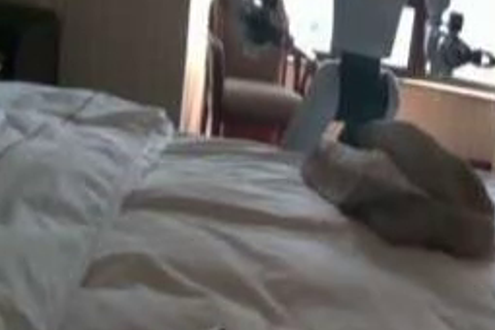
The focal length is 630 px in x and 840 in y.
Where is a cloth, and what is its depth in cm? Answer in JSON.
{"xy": [396, 181], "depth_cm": 133.6}
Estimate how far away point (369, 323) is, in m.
0.881
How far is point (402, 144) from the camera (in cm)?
149.9
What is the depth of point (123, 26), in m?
3.247
